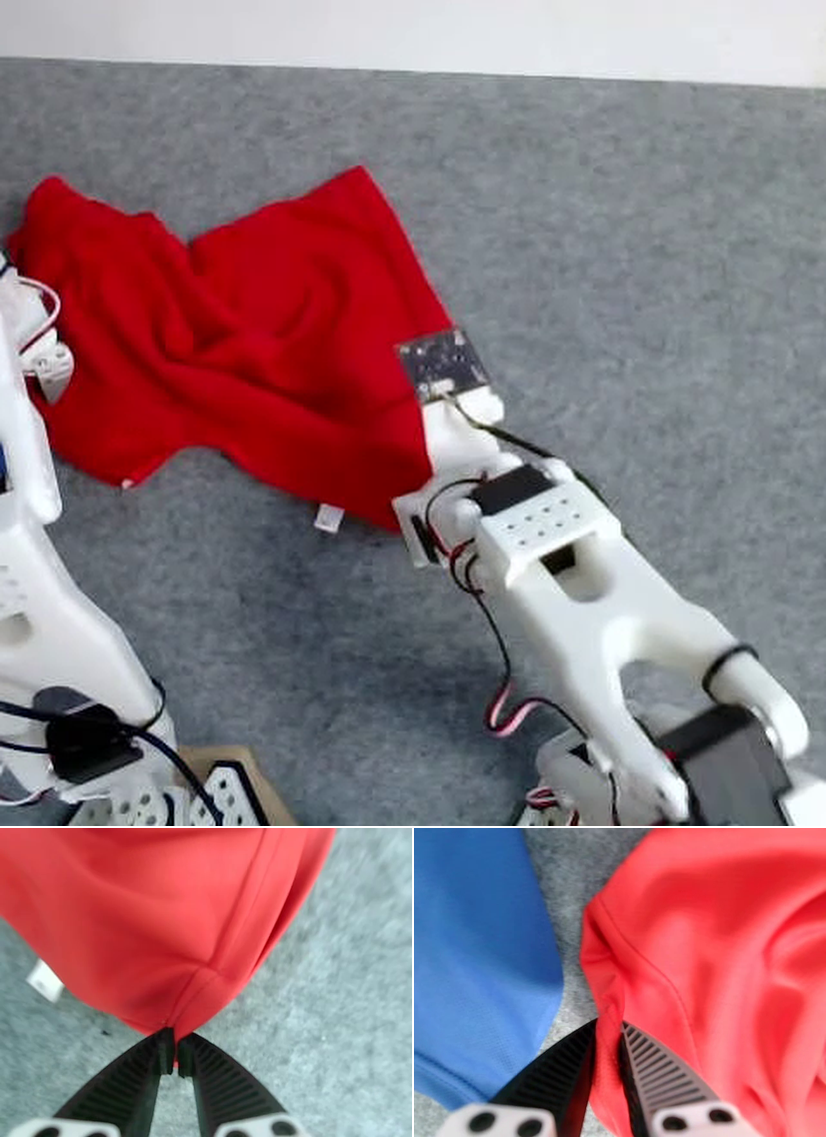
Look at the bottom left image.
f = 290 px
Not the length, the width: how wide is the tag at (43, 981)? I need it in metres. Approximately 0.017 metres.
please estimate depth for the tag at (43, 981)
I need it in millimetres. It's about 134 millimetres away.
